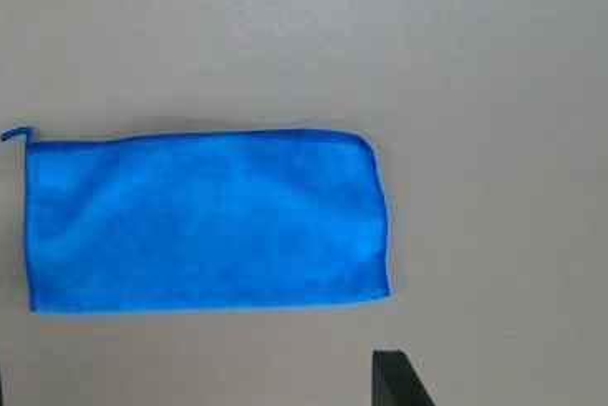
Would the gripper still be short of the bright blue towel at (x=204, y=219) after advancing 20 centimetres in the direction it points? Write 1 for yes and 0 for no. 1
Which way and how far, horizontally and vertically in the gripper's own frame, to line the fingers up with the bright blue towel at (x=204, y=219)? 0.6 centimetres to the left, 5.5 centimetres down
